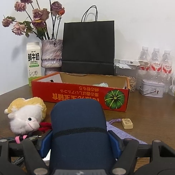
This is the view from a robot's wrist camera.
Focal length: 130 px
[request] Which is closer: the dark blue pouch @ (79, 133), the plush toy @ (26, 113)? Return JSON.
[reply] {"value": "dark blue pouch"}
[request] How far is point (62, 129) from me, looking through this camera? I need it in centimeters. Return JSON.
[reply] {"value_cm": 11.9}
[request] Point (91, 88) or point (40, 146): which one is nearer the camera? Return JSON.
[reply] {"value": "point (40, 146)"}
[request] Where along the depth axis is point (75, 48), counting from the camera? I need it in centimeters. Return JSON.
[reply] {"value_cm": 61.5}
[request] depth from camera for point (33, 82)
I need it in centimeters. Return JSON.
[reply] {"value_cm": 43.3}
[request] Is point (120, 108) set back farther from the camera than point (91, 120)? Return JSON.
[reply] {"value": true}
